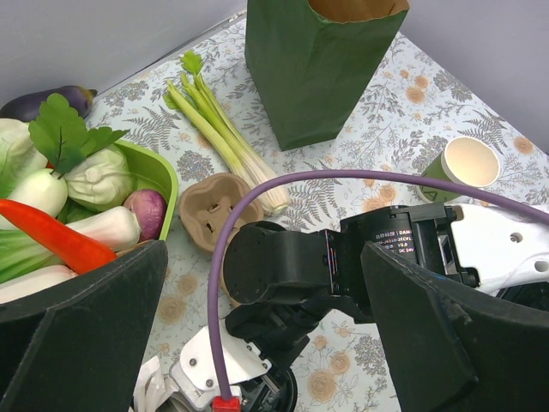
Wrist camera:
the point at <383, 382> distance from lens	48.1 centimeters
range the point at <441, 26> to the point at <49, 268>	83.3 centimeters
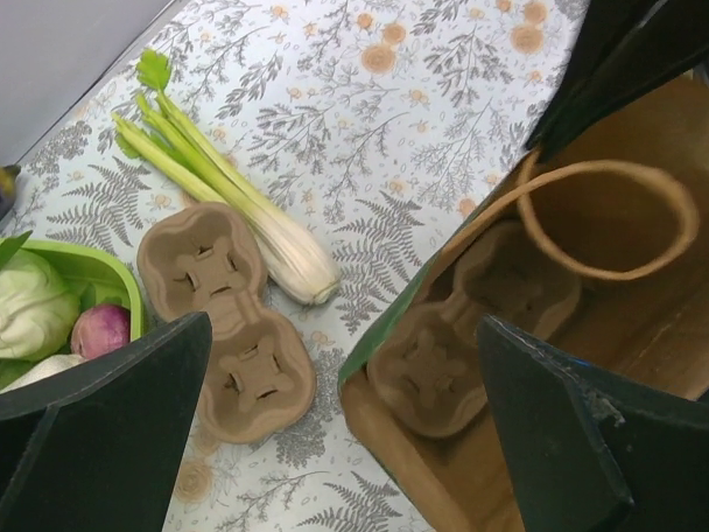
the point at <44, 278> distance from lens	37.8 centimeters
range the point at <48, 23> to the point at <230, 482>	49.3 centimeters
